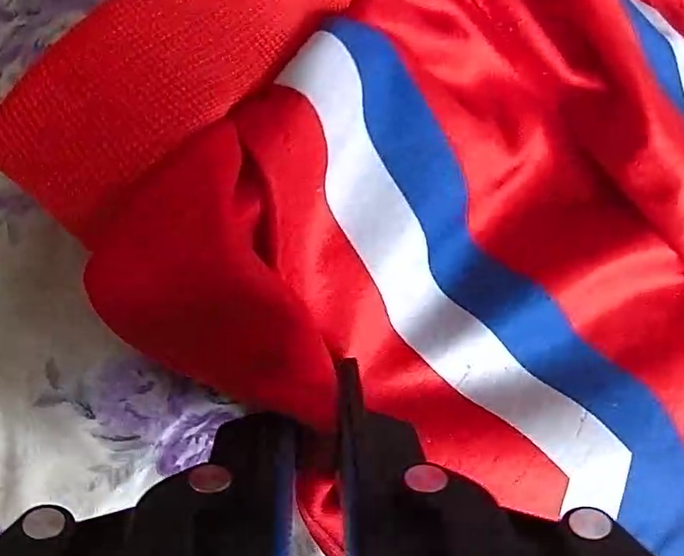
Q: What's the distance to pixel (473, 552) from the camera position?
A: Looking through the camera, pixel (473, 552) is about 6.6 centimetres away.
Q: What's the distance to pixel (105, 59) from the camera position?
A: Looking through the camera, pixel (105, 59) is about 9.6 centimetres away.
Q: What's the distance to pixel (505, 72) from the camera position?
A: Looking through the camera, pixel (505, 72) is about 13.8 centimetres away.
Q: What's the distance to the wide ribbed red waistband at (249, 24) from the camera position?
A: Looking through the camera, the wide ribbed red waistband at (249, 24) is about 11.0 centimetres away.
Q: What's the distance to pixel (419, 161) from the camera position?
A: Looking through the camera, pixel (419, 161) is about 12.4 centimetres away.
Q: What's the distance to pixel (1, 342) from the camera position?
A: Looking through the camera, pixel (1, 342) is about 9.3 centimetres away.
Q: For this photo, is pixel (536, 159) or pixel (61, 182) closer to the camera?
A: Between pixel (536, 159) and pixel (61, 182), the one that comes first in depth is pixel (61, 182).
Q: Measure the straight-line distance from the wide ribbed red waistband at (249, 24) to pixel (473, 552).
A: The straight-line distance between the wide ribbed red waistband at (249, 24) and pixel (473, 552) is 11.3 centimetres.
